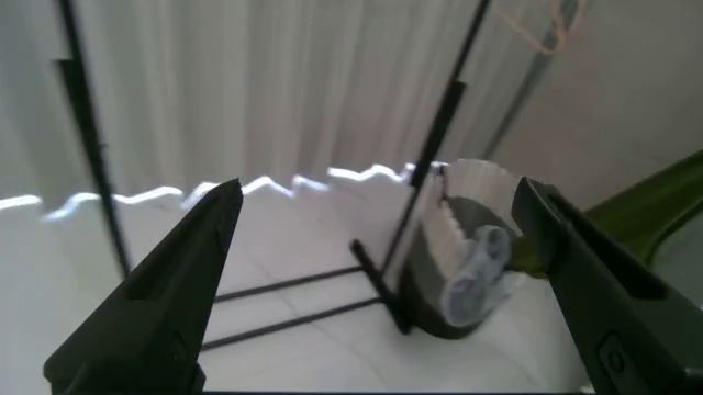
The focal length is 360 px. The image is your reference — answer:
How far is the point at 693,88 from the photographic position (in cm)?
122.2

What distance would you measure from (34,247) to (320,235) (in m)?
0.926

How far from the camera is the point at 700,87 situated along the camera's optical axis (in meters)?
1.209

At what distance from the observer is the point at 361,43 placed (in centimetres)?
134.9

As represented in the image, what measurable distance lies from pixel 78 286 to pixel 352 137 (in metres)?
1.135

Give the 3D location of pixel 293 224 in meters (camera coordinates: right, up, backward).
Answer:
(-0.224, -0.099, -1.436)

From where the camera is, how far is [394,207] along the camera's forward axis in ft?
5.481

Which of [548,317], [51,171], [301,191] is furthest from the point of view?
[301,191]

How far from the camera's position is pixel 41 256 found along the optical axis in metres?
1.079

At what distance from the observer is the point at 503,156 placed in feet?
5.992

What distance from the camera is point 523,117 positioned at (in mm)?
1733

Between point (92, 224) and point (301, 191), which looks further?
point (301, 191)

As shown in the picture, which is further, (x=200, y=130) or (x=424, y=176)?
(x=200, y=130)

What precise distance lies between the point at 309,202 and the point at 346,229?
220mm

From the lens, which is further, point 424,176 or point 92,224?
point 92,224

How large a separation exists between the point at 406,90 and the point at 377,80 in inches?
6.80

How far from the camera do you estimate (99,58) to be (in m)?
1.026

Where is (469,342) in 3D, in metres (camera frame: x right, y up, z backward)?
(0.396, -0.473, -1.169)

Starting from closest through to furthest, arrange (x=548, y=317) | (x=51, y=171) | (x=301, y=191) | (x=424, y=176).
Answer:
(x=424, y=176), (x=51, y=171), (x=548, y=317), (x=301, y=191)

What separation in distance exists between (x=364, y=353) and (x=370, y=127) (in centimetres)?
97.3

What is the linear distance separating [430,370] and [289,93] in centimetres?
106.6

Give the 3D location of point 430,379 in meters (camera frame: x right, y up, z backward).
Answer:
(0.236, -0.527, -1.040)

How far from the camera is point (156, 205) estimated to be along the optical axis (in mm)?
1347
